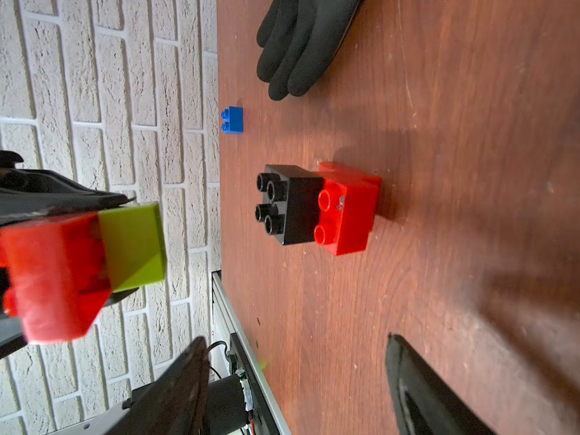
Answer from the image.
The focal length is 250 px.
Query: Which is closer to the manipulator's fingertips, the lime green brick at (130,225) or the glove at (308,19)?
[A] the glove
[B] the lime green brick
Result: [B]
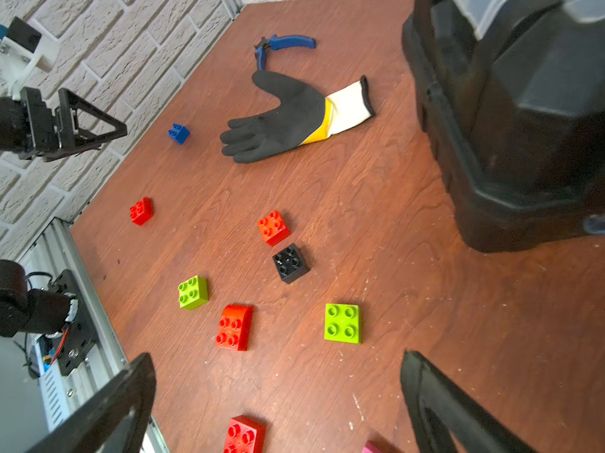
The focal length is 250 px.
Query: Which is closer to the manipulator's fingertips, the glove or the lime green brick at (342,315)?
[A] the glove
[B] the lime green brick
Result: [B]
